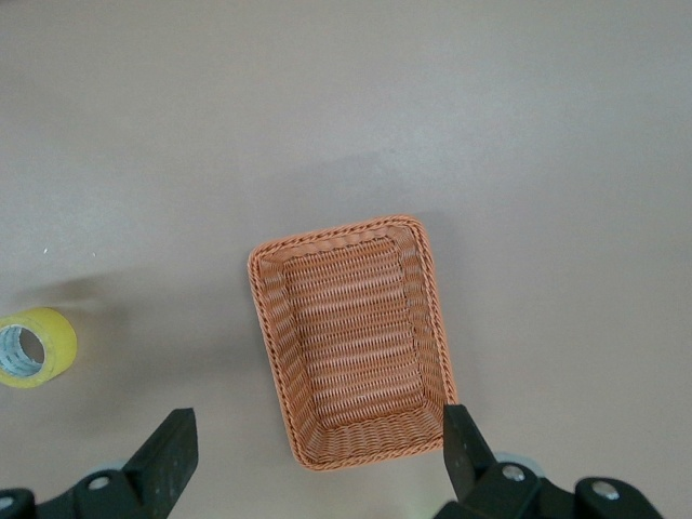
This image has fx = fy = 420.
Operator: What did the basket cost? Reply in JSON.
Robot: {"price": null, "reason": "can't tell from the photo"}
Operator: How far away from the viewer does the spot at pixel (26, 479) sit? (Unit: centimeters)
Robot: 68.1 cm.
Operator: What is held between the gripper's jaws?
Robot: Nothing, they're open
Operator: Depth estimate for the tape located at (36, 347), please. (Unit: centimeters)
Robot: 64.7 cm.
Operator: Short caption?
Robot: Empty woven basket and yellow tape roll
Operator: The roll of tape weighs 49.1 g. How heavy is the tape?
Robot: 49.1 g
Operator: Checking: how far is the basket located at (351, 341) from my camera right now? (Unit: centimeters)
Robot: 63.2 cm.
